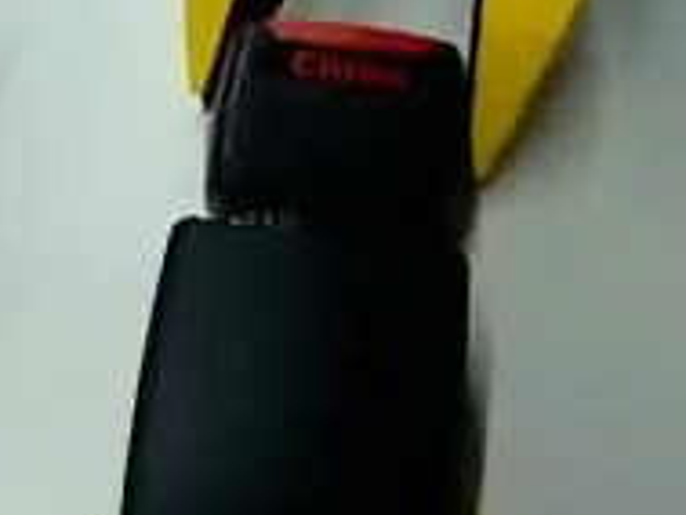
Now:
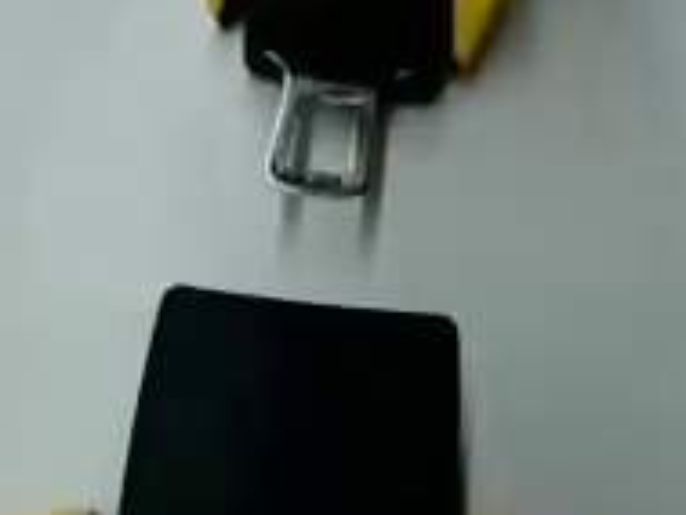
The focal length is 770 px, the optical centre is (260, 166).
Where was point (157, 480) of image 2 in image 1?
out of view
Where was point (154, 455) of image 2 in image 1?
out of view
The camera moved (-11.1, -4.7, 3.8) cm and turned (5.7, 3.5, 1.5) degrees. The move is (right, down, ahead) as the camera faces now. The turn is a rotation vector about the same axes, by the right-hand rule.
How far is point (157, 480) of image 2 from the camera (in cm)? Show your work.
In image 1: out of view, so can't triangulate
Depth ≈ 10.0 cm
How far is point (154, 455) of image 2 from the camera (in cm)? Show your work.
In image 1: out of view, so can't triangulate
Depth ≈ 10.3 cm
